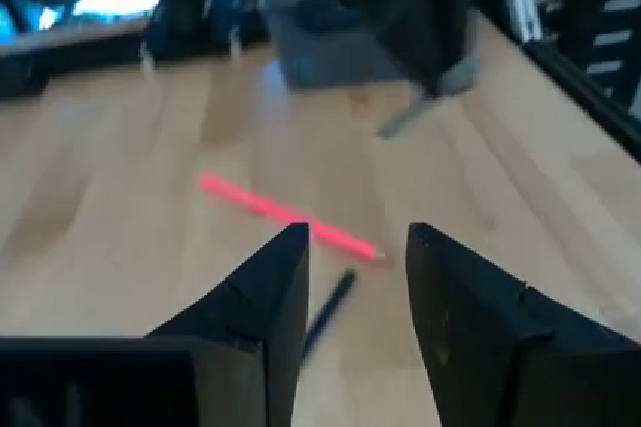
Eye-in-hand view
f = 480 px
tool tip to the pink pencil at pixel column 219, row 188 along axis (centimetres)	26
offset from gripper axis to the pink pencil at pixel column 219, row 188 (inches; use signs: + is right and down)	-4, 4
